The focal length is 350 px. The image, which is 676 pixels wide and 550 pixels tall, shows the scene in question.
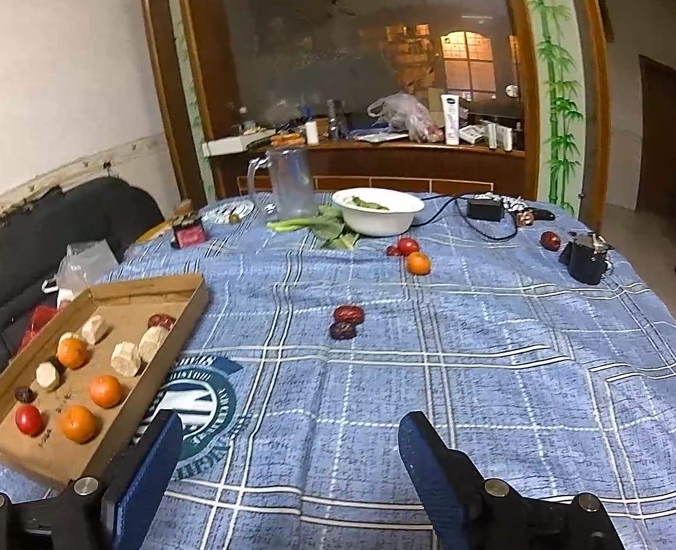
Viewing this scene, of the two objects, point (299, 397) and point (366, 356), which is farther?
point (366, 356)

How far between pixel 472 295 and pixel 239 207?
562 mm

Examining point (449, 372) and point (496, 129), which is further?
point (496, 129)

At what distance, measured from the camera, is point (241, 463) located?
21.9 centimetres

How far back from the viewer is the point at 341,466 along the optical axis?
217 millimetres

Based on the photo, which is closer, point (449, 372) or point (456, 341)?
point (449, 372)

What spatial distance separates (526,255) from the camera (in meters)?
0.495

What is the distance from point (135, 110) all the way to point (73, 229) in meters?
0.798

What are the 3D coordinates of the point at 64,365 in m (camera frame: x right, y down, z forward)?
(-0.311, 0.095, 0.302)

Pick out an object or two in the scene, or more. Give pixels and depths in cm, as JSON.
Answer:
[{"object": "cardboard tray", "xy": [9, 444], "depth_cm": 20.2}]

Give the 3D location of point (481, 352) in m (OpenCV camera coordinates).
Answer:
(0.140, 0.069, 0.312)

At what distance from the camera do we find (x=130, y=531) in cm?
5.3

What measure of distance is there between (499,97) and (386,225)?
871 millimetres

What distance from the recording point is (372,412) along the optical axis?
10.27 inches

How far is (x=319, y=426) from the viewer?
0.817ft

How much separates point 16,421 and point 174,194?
5.702 feet

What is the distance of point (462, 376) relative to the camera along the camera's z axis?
28.9cm

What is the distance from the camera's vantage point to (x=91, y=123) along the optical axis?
1.238 m
